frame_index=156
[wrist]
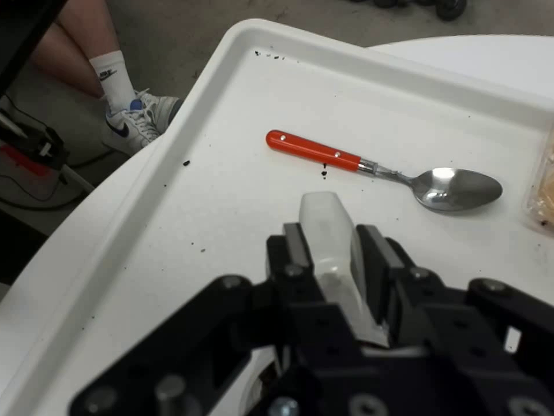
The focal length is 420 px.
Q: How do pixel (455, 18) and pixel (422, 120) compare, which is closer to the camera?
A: pixel (422, 120)
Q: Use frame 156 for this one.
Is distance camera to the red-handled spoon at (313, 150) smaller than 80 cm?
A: yes
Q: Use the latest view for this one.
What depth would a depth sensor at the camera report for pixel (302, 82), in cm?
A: 41.5 cm
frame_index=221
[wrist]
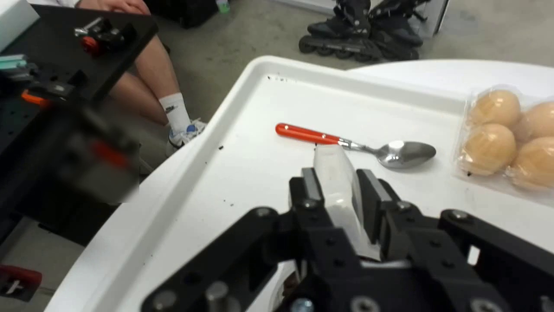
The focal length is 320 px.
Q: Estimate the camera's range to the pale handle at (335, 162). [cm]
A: 17.1 cm
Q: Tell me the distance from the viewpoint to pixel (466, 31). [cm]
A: 190.8 cm
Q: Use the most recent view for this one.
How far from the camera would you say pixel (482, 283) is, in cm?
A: 8.1 cm
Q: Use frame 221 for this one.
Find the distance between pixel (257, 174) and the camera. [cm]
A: 39.8 cm
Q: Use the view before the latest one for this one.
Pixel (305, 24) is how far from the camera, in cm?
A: 153.8 cm
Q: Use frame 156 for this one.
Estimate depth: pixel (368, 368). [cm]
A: 8.6 cm
